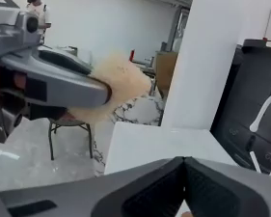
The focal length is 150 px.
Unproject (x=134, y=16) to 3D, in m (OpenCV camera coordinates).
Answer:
(-0.169, -2.636, 3.823)

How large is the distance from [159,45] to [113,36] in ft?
4.624

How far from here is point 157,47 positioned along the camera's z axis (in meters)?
4.069

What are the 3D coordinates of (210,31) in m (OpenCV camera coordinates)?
(0.333, -0.361, 0.547)

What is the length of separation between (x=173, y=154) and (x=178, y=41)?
2.061m

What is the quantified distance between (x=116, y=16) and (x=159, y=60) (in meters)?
3.083

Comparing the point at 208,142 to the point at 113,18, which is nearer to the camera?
the point at 208,142

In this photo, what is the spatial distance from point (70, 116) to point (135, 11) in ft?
14.993

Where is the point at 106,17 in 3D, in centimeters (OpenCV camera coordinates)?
(-99.3, -258.7, 391.6)

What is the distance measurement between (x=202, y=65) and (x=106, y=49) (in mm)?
4122

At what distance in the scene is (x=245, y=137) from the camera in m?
0.568

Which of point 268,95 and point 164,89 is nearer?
point 268,95

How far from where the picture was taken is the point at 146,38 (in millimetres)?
4020

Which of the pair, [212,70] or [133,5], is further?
[133,5]

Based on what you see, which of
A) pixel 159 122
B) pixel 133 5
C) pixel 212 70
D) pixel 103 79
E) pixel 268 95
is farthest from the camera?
pixel 133 5

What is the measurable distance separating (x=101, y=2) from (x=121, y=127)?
451.3cm

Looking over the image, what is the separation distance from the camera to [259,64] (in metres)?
0.484

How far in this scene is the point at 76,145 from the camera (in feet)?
5.524

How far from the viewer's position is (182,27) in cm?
213.8

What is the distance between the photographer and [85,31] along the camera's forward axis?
4118 mm

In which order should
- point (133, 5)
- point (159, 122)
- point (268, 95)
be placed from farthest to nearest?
point (133, 5), point (159, 122), point (268, 95)

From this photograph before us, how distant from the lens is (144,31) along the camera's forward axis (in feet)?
12.946

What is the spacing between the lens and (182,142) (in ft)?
2.175
